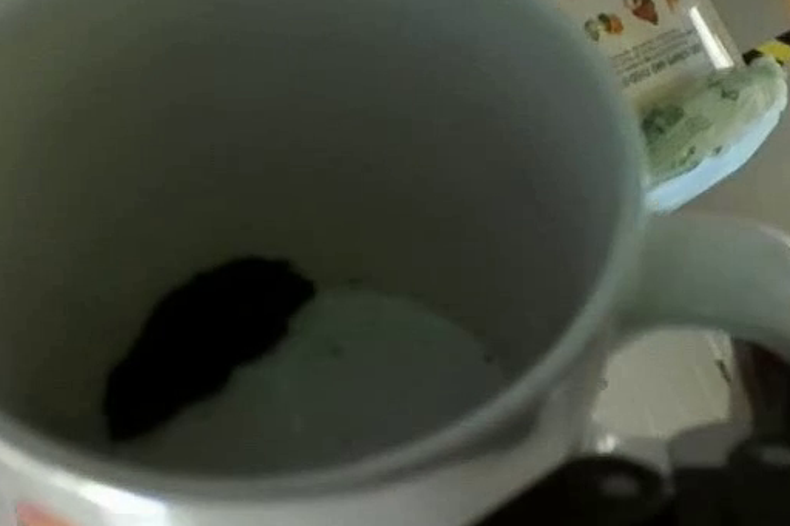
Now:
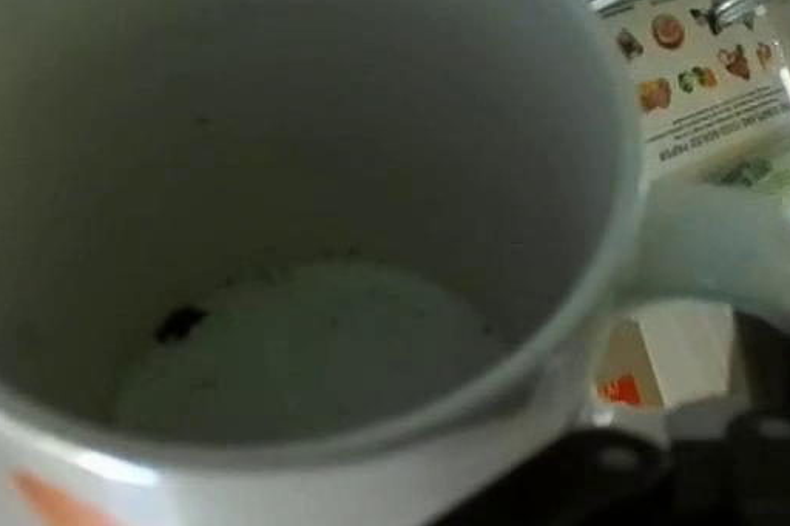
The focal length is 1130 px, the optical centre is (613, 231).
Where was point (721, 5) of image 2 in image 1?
out of view
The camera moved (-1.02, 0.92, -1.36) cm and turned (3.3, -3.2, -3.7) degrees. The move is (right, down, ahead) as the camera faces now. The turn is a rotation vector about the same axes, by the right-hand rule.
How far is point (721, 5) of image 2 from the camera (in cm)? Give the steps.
Match in image 1: out of view, so can't triangulate
Estimated depth ~ 51.8 cm
